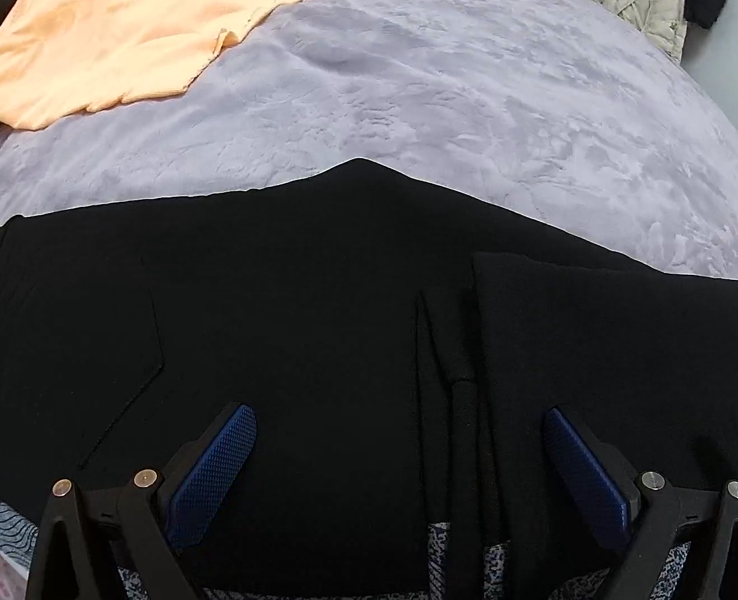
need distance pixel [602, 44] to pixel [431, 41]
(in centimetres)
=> 39
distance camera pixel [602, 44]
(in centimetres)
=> 37
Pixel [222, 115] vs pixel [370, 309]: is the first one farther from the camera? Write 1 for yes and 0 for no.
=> 1
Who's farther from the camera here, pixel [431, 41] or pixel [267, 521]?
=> pixel [431, 41]
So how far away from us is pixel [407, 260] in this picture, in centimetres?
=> 14
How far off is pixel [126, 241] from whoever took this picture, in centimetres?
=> 16
